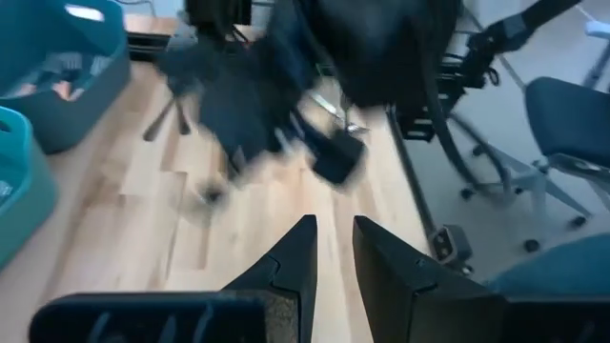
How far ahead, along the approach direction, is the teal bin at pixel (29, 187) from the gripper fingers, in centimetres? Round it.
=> 22 cm
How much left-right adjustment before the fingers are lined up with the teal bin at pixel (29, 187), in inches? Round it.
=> left 13 in
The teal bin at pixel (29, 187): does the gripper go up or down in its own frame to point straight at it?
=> down
